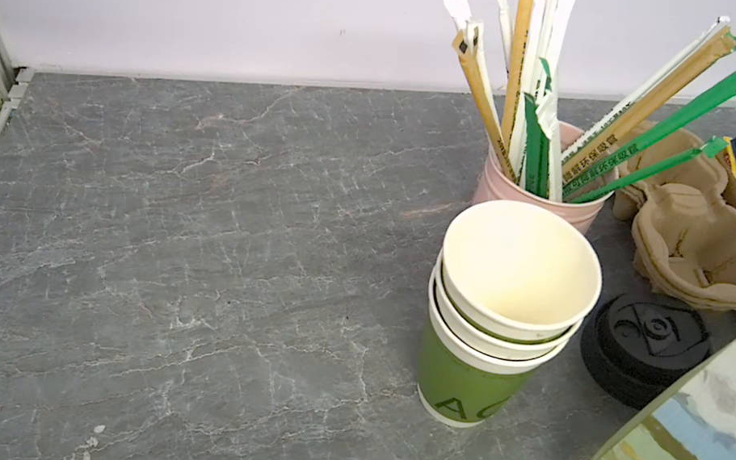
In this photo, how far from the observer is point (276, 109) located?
626 mm

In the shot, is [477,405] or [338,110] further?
[338,110]

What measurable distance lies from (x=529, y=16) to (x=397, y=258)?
0.663ft

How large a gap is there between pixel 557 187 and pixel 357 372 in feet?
0.623

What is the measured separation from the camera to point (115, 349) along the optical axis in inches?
15.91

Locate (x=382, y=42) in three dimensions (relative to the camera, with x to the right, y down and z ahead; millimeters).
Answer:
(14, -199, 674)

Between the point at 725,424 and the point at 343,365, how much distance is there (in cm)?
24.5

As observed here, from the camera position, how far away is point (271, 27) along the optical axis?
0.651 m

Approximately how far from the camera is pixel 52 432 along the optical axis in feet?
1.163

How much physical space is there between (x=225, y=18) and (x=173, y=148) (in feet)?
0.539

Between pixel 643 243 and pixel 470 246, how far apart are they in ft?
0.706

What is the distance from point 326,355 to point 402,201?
0.604 feet

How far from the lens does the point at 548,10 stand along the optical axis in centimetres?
41.0

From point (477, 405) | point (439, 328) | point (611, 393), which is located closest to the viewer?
point (439, 328)

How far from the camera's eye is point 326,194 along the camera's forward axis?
543 mm

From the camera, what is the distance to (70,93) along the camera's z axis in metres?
0.605

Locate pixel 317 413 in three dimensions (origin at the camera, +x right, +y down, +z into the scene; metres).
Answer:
(-0.038, 0.128, 0.389)

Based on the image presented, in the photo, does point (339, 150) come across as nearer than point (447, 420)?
No

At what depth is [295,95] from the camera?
25.39 inches

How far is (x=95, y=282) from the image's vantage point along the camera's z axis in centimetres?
44.3

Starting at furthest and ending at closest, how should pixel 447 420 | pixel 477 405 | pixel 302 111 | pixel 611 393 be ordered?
pixel 302 111, pixel 611 393, pixel 447 420, pixel 477 405

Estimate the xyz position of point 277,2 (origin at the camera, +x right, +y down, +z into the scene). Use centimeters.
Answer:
(-10.2, -22.9, 63.3)

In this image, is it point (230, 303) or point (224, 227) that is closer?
point (230, 303)
